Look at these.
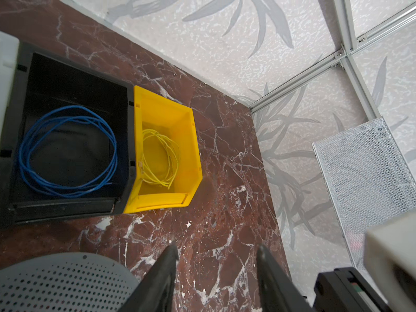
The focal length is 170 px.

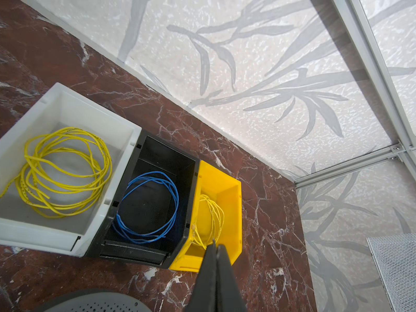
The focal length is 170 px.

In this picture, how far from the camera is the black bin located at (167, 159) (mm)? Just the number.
352
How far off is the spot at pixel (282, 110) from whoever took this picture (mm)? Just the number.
521
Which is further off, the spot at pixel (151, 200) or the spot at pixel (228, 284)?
spot at pixel (151, 200)
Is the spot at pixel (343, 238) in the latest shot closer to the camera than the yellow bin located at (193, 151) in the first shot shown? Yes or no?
No.
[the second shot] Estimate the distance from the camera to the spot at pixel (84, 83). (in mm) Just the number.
354
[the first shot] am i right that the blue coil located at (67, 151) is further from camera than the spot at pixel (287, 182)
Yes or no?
No.
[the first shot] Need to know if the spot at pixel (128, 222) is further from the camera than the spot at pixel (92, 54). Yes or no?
No.
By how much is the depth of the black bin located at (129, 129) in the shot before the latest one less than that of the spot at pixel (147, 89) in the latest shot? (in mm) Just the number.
191
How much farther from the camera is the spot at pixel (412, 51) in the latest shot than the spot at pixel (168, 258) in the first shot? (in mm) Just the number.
276
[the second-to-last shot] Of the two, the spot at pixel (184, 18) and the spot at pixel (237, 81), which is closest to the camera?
spot at pixel (184, 18)
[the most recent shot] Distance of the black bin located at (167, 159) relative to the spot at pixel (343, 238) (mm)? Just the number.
677
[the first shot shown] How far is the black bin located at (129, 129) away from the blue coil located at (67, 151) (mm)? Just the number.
95
